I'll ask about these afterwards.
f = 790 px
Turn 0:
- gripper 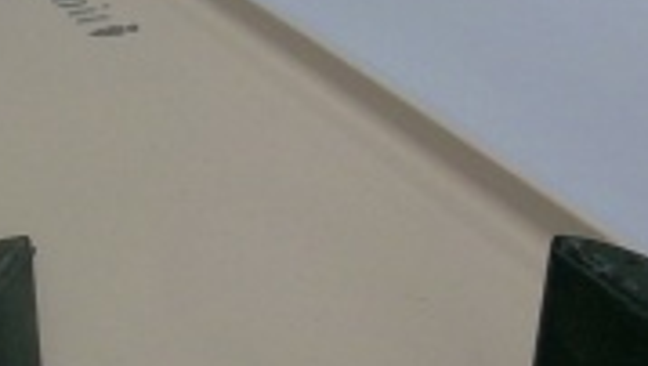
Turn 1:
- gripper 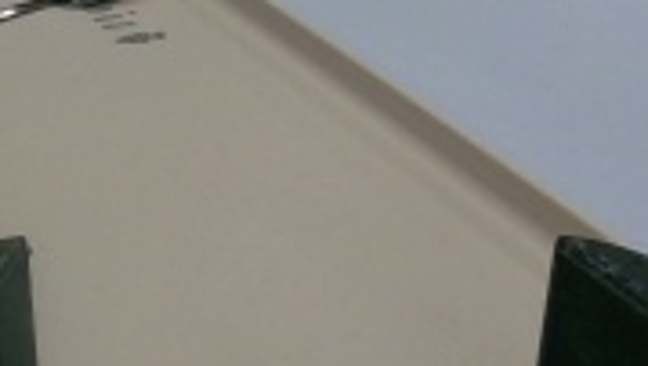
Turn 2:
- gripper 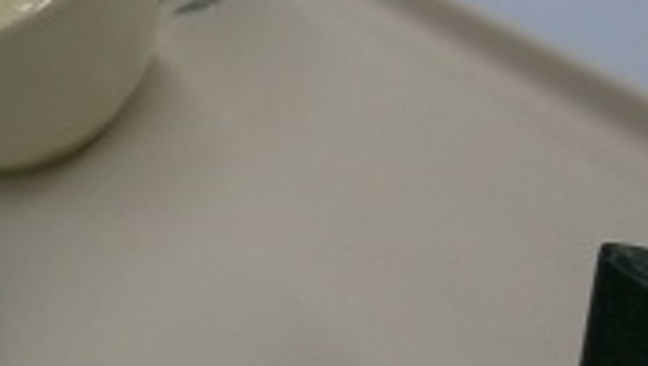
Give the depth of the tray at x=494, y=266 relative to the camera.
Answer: Relative to the camera, the tray at x=494, y=266 sits at a depth of 206 mm.
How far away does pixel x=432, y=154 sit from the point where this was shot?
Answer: Pixel x=432, y=154 appears at a camera distance of 236 mm.
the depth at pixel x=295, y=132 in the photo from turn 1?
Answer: The camera is separated from pixel x=295, y=132 in the photo from turn 1 by 278 mm.
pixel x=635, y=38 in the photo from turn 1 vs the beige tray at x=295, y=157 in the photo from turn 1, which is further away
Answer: Measured from the camera, the farther of pixel x=635, y=38 in the photo from turn 1 and the beige tray at x=295, y=157 in the photo from turn 1 is pixel x=635, y=38 in the photo from turn 1.
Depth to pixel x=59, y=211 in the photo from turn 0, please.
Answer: From the lens, pixel x=59, y=211 in the photo from turn 0 is about 240 mm away.
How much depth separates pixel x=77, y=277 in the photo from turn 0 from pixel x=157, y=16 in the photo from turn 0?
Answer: Compared with pixel x=77, y=277 in the photo from turn 0, pixel x=157, y=16 in the photo from turn 0 is farther from the lens by 111 mm.
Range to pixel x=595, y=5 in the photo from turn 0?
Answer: Seen from the camera, pixel x=595, y=5 in the photo from turn 0 lies at a depth of 364 mm.
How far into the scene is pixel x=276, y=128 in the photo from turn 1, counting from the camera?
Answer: From where the picture was taken, pixel x=276, y=128 in the photo from turn 1 is about 278 mm away.
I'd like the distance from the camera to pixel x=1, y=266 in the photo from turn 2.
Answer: The distance from the camera to pixel x=1, y=266 in the photo from turn 2 is 226 mm.
